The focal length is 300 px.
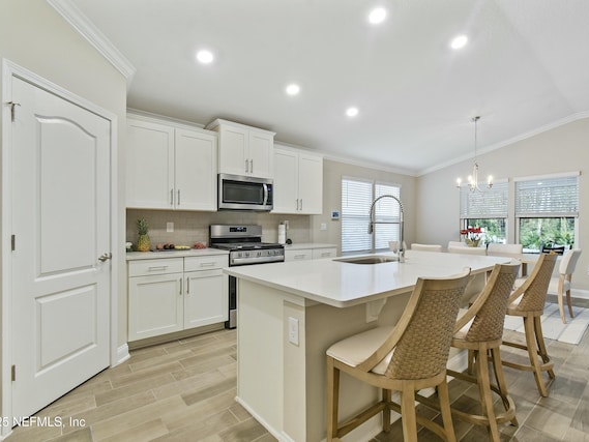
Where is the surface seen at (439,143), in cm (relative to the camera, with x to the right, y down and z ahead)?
(268, -143, 539)

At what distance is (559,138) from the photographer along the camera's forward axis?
498 cm

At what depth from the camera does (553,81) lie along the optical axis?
374 cm

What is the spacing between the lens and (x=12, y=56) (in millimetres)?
1779

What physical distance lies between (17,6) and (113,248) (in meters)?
1.67

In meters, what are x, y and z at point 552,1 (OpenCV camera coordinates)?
(2.20, -1.87, 2.47)

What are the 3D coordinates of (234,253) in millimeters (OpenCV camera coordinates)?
(-682, 365, 3403)

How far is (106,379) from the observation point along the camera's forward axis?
2330 mm

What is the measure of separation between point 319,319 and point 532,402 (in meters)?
1.75

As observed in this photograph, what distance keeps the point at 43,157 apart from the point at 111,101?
844mm

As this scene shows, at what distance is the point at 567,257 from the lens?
3695 mm

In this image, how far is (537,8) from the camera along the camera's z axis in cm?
254

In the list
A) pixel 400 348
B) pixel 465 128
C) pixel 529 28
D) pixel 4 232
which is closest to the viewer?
pixel 400 348

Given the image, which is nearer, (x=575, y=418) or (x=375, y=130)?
(x=575, y=418)

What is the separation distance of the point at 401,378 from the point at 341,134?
397 centimetres

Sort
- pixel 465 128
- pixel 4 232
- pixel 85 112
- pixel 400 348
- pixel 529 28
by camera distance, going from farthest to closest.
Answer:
pixel 465 128
pixel 529 28
pixel 85 112
pixel 4 232
pixel 400 348

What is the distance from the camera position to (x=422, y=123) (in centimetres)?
451

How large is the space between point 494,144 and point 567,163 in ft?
3.91

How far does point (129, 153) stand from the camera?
9.96 feet

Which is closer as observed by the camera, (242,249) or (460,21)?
(460,21)

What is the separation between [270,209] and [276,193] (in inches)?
12.6

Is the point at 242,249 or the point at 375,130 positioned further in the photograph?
the point at 375,130

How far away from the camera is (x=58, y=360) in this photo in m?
2.06
